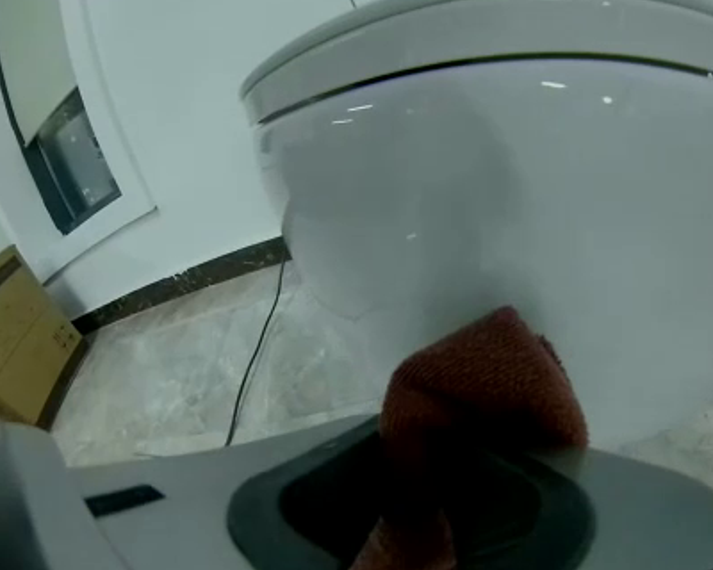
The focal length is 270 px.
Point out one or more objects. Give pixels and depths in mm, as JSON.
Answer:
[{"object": "dark red cloth", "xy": [476, 403], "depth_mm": 81}]

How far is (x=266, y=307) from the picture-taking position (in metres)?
0.767

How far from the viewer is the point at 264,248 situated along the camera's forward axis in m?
0.929

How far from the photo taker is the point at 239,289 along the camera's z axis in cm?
90.7

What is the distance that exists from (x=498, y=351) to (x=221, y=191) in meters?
0.954

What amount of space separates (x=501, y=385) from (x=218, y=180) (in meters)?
0.960

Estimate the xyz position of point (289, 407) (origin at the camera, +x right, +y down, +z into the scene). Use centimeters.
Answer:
(-12.8, 22.1, 48.1)

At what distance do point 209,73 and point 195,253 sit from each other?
587 millimetres

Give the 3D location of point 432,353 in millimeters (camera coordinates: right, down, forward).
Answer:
(26, 25, 92)

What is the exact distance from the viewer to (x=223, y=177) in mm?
814

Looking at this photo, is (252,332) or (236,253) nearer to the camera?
(252,332)

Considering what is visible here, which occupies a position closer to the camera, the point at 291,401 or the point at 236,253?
the point at 291,401

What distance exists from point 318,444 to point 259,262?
94.7cm

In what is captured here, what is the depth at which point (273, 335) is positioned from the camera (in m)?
0.660

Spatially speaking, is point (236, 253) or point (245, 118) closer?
point (245, 118)

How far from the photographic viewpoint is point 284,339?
2.085ft

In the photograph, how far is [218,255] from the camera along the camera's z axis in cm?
95.0

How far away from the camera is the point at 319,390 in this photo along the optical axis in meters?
0.489
